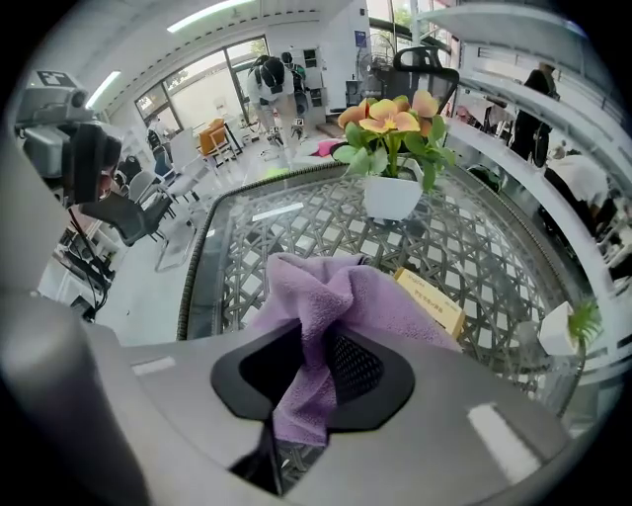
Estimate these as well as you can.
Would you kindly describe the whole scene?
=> A gripper holds a purple cloth over a glass-topped table with a woven lattice pattern, where a potted flowering plant and a small yellowish box also sit. Behind it is a bright, cluttered room with chairs, large windows and ceiling lights. White shelving curves along the right side, with another small potted plant near the table's edge.
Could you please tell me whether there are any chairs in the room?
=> Yes, there are several chairs.
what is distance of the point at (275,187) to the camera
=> 11.7 inches
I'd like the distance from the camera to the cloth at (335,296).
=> 3.8 inches
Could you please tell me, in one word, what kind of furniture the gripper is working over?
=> Table
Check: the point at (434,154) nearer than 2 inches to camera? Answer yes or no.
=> No
